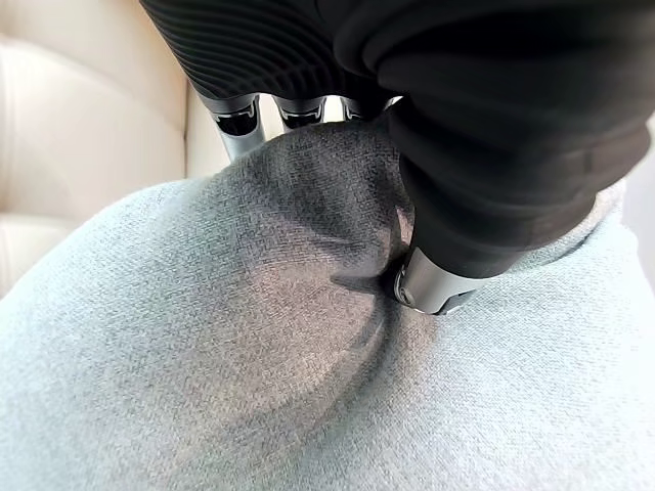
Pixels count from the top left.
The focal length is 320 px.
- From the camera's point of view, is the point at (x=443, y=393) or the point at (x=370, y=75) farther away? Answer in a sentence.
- Ranking the point at (x=370, y=75) and the point at (x=443, y=393) by depth, the farther comes out as the point at (x=443, y=393).
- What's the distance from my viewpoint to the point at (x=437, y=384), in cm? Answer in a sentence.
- The distance between the lens and the point at (x=437, y=384) is 9.6 centimeters.
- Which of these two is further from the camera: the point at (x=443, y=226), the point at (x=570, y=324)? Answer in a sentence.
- Seen from the camera, of the point at (x=443, y=226) and the point at (x=570, y=324) the further one is the point at (x=570, y=324).
